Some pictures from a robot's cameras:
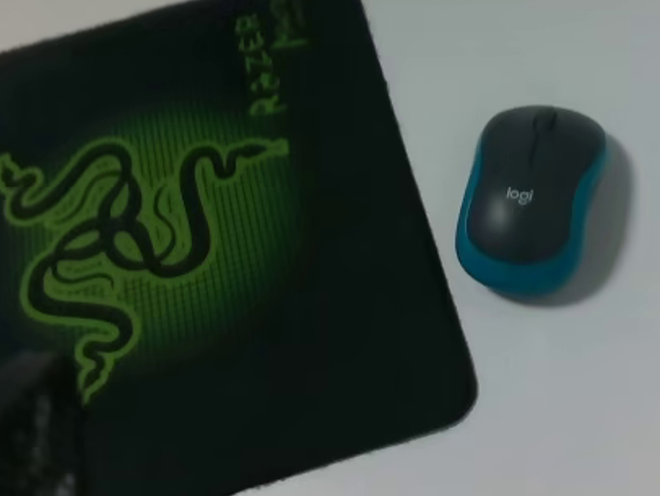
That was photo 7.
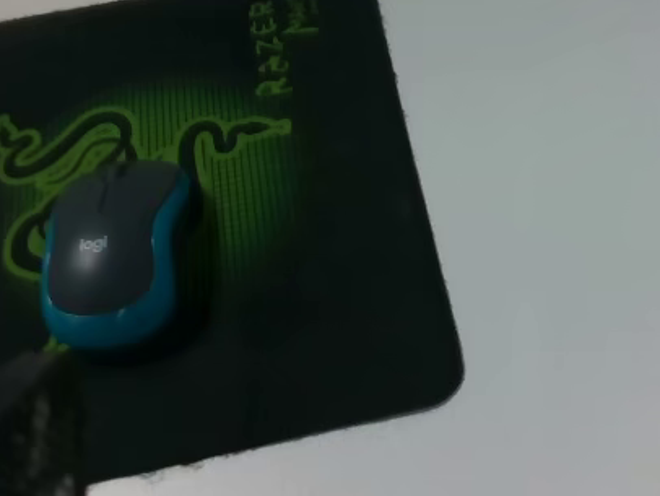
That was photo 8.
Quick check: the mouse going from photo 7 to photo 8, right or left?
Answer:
left
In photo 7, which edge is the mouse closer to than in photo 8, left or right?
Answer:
right
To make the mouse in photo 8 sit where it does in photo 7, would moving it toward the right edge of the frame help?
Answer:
yes
